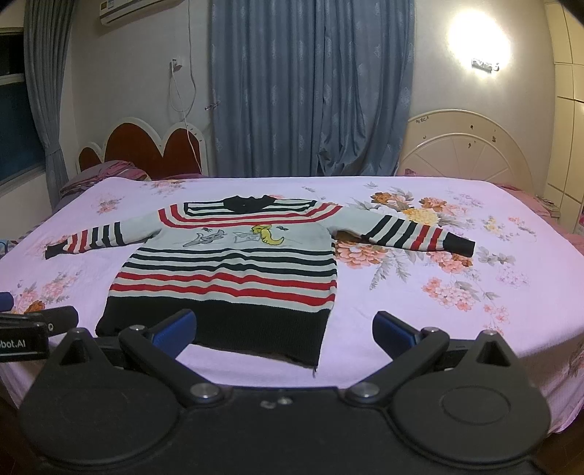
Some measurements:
Operator: Would you say the point at (166, 371) lies more than 3.6 in from where the camera is?
Robot: nope
Operator: What's the depth to the point at (299, 49) in inches? Leave out the unit.
Robot: 61.7
Operator: Compare the point at (423, 272) with the point at (493, 103): which one is closer to the camera?
Robot: point at (423, 272)
